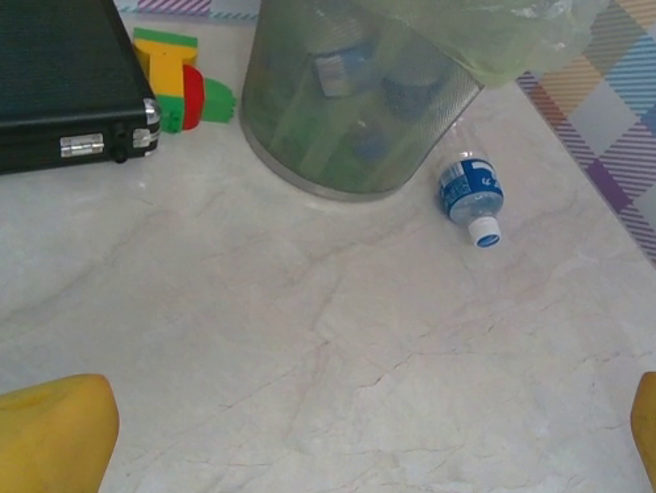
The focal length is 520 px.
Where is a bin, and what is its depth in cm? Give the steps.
Location: (351, 100)
Endpoints: (254, 44), (585, 44)
Apparent size = 585 - 254 = 331 px
True size ≈ 27.8 cm
Depth = focal length × true size / apparent size = 520 × 27.8 / 331 = 43.7 cm
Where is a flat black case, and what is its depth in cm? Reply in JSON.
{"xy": [34, 67], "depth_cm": 41.4}
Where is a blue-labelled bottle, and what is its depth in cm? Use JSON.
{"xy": [470, 190], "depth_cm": 54.4}
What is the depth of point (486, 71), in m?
0.401
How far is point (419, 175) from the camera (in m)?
0.612
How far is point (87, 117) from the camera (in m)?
0.408
